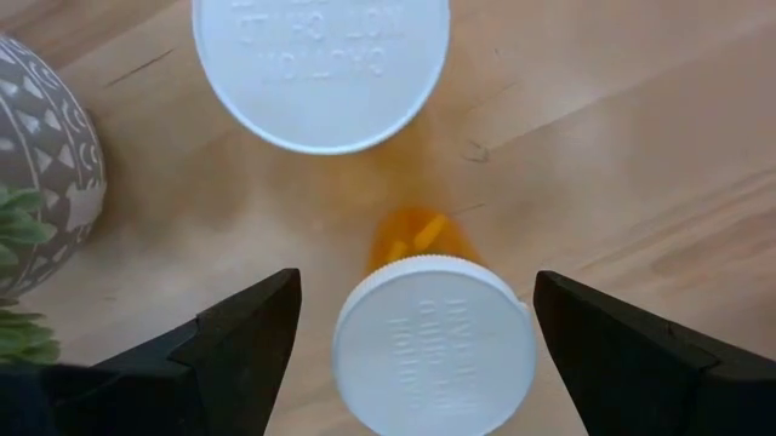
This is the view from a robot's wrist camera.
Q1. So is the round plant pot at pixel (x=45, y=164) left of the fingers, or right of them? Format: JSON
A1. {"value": "left"}

